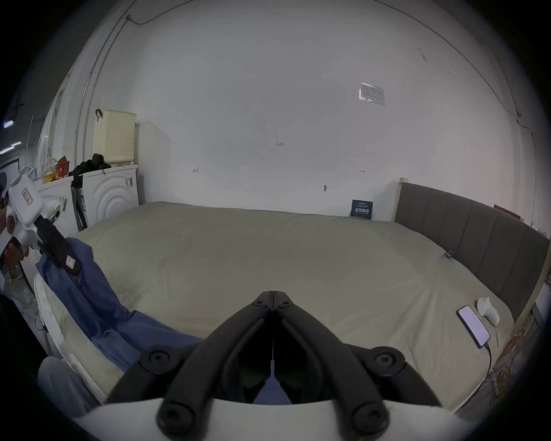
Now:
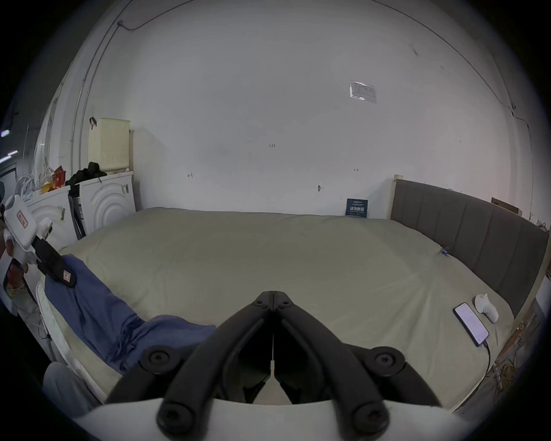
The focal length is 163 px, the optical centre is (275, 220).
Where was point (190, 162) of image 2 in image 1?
[196, 157]
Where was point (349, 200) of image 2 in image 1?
[354, 201]
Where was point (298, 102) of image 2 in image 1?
[307, 101]
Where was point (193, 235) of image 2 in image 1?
[198, 230]
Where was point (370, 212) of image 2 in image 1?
[375, 213]
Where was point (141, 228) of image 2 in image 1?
[145, 222]
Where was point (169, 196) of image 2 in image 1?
[173, 191]
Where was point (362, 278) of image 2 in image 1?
[368, 279]
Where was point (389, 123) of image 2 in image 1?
[396, 126]
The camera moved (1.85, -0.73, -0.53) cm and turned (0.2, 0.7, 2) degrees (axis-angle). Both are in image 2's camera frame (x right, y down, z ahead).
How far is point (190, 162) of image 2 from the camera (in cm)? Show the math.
In image 1: (196, 157)
Lens distortion: too large to triangulate
Estimated depth ≈ 109.6 cm
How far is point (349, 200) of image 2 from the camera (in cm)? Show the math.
In image 1: (354, 201)
Lens distortion: too large to triangulate
Estimated depth ≈ 111.3 cm
